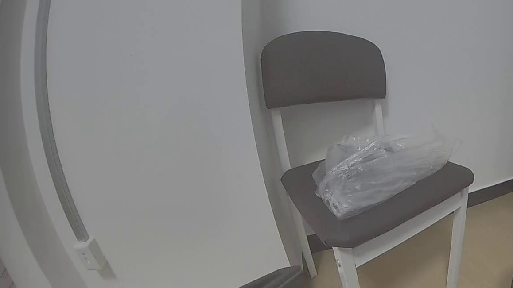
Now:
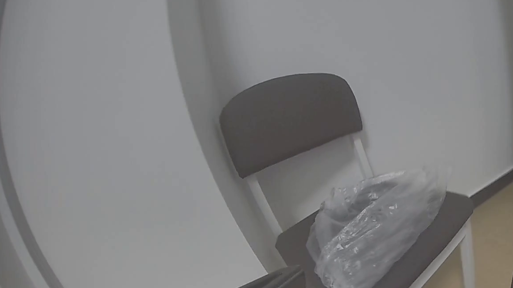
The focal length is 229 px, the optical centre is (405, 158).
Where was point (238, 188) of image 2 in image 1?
[263, 118]
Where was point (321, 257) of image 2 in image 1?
[325, 177]
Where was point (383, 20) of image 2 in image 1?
[424, 6]
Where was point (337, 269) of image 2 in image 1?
[338, 184]
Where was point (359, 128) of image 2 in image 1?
[383, 96]
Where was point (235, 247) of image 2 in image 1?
[246, 162]
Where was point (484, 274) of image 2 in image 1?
[469, 264]
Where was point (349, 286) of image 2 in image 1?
[345, 200]
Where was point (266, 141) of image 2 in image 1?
[298, 81]
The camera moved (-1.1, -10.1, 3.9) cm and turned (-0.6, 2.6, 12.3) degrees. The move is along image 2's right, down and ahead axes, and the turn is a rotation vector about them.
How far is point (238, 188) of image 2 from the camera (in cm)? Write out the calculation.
Match in image 1: (263, 118)
Lens distortion: too large to triangulate
Estimated depth ≈ 46.4 cm
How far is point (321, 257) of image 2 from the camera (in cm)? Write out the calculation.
Match in image 1: (325, 177)
Lens distortion: too large to triangulate
Estimated depth ≈ 33.9 cm
